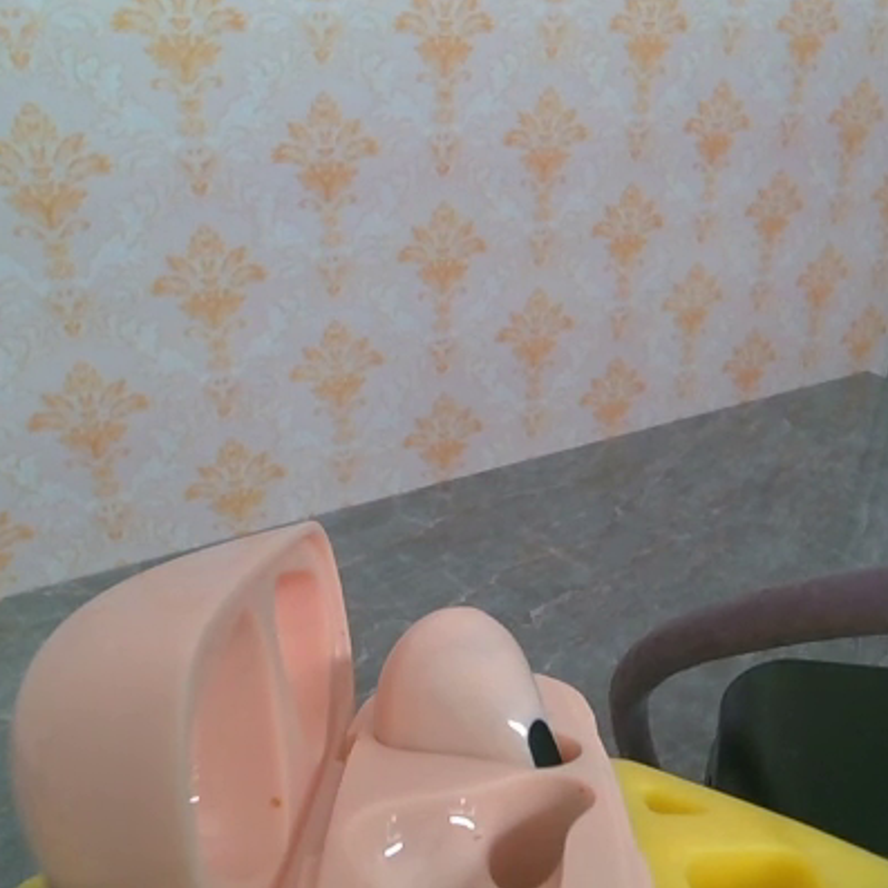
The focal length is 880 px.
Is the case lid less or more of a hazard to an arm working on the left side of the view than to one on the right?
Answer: More.
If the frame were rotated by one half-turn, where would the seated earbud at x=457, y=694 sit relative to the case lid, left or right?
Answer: Left.
